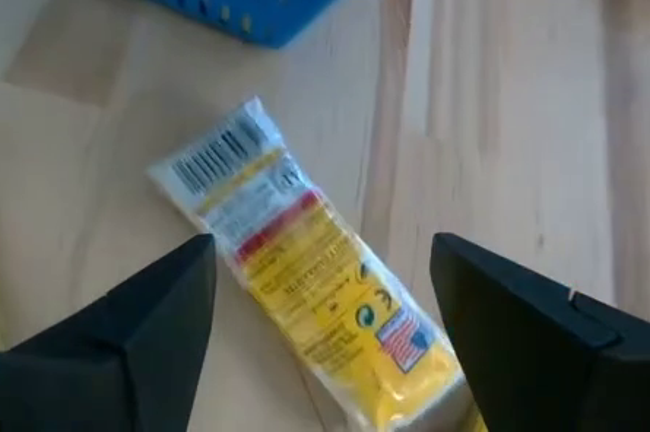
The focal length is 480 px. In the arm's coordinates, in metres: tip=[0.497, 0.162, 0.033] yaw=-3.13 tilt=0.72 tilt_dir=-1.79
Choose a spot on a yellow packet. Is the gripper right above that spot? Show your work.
Yellow packet: at (364, 337)
Going straight down, the gripper lands at: (315, 260)
Offset right in the picture ~ 0.014 m
Offset up in the picture ~ -0.020 m
Picture right, in the arm's axes = (cos(yaw), sin(yaw)) = (cos(-3.13), sin(-3.13)) = (-1.000, -0.012)
Picture up, in the arm's axes = (-sin(yaw), cos(yaw)) = (0.012, -1.000)
Move = offset right * picture right + offset up * picture up = 0.014 * (-1.000, -0.012) + (-0.020) * (0.012, -1.000) = (-0.014, 0.020) m
Goal = tip + move = (0.497, 0.162) + (-0.014, 0.020) = (0.483, 0.182) m
Length of the move = sqrt((-0.014)**2 + 0.020**2) = 0.024 m
Lined up (within 0.02 m)? 0.024 >= 0.02, so no
